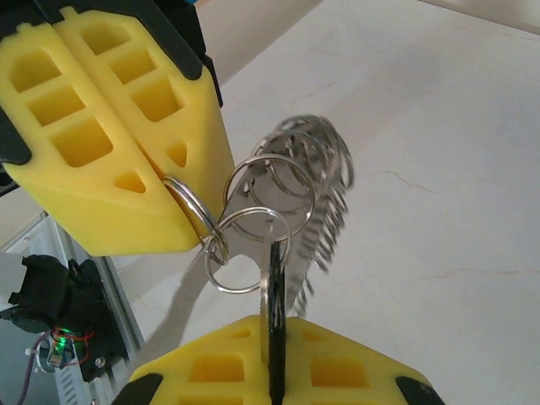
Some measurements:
From where this photo was taken, how far away is the key @ (274, 283) (mm)? A rough figure will do. 69 millimetres
From where this photo was taken, how far away is the spot at pixel (186, 151) (mm)? A rough figure will do. 85 millimetres
Could you estimate how far the spot at pixel (142, 251) is from the camera (mm)? A rough figure will do. 91 millimetres
Estimate how far from the lens the spot at pixel (307, 66) is. Give it in mm. A rough figure will do. 658 millimetres
distance from camera to the spot at pixel (111, 61) (mm)? A rough figure will do. 89 millimetres
Seen from the camera, which is farther off, the spot at pixel (382, 260) or the spot at pixel (309, 29)? The spot at pixel (309, 29)
